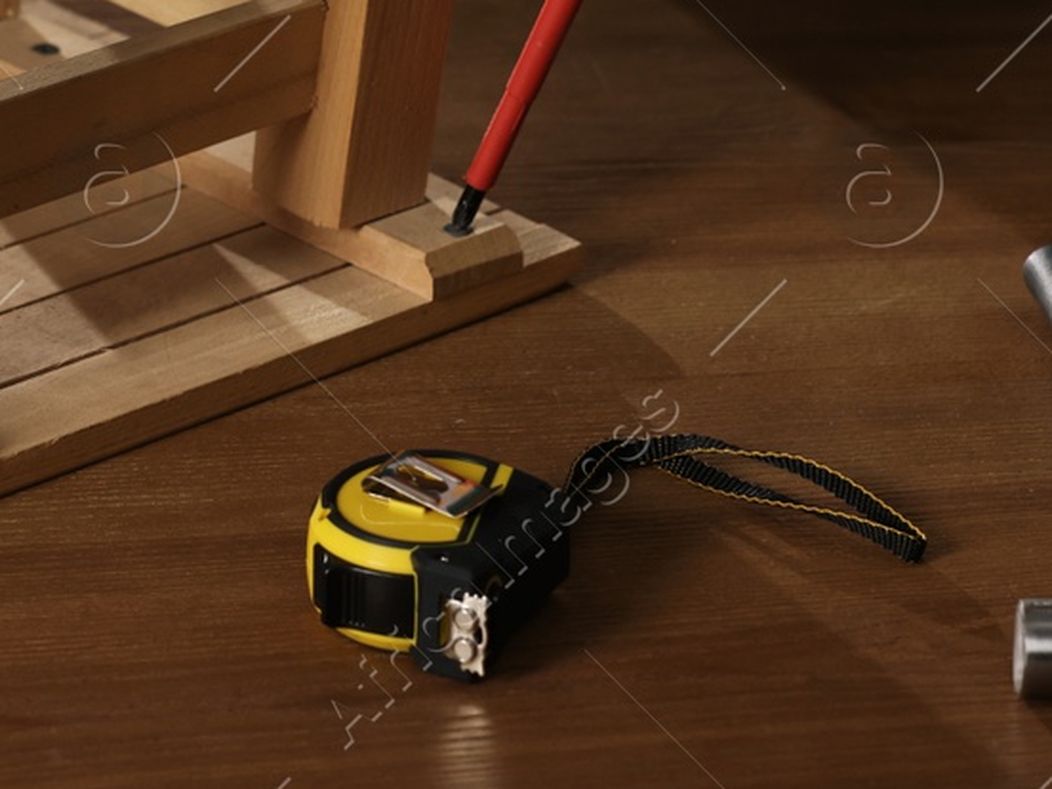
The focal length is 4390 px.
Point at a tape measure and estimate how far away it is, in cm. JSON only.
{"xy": [517, 538], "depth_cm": 129.8}
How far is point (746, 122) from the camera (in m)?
1.611
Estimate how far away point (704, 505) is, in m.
1.366
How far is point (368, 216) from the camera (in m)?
1.503
